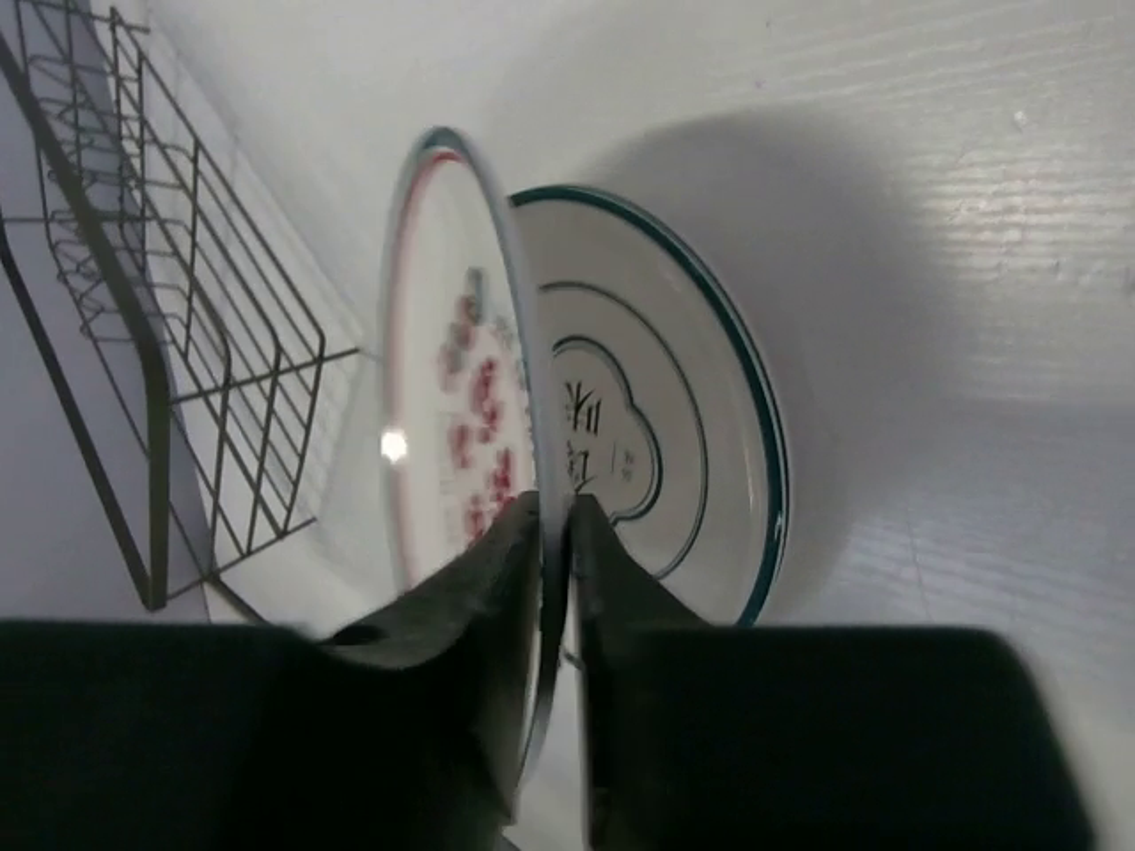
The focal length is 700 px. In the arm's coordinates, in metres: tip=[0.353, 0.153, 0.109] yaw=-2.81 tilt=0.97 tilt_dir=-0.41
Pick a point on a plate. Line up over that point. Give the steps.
Plate: at (667, 403)
Where the gripper would land: (763, 436)
Offset right in the image ≈ -0.042 m
Offset up in the image ≈ 0.001 m
Image right, in the arm's axes = (cos(yaw), sin(yaw)) = (cos(-2.81), sin(-2.81)) = (-0.946, -0.326)
Image up, in the arm's axes = (-sin(yaw), cos(yaw)) = (0.326, -0.946)
Move = offset right × image right + offset up × image up = -0.042 × (-0.946, -0.326) + 0.001 × (0.326, -0.946) = (0.040, 0.013) m
Goal = tip + move = (0.353, 0.153) + (0.040, 0.013) = (0.393, 0.166) m
Distance to move = √(0.040² + 0.013²) = 0.042 m
Lined up already (within 0.02 m)? 0.042 ≥ 0.02, so no
